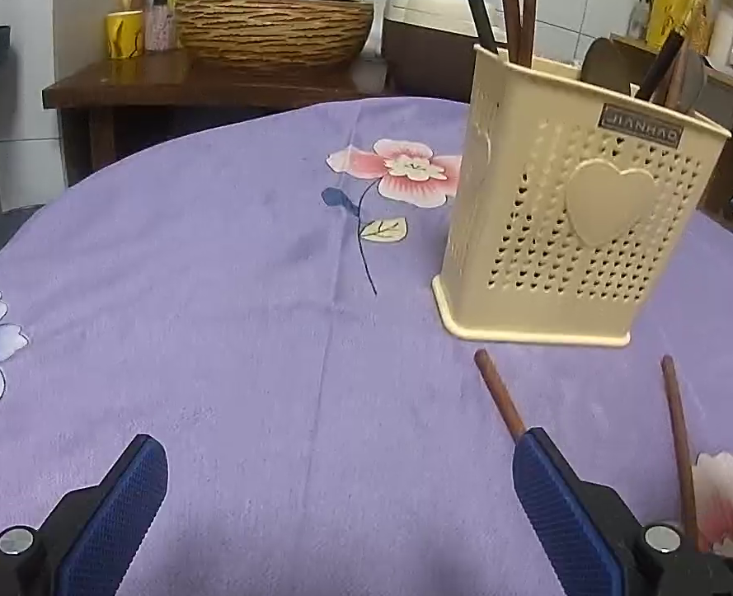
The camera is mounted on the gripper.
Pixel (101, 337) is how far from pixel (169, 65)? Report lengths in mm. approx. 793 mm
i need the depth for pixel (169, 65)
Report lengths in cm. approx. 84 cm
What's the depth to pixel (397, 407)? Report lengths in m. approx. 0.23 m
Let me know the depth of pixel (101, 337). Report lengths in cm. approx. 24 cm
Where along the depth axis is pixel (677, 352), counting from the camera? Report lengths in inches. approx. 12 in
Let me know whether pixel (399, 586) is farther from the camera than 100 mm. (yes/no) yes
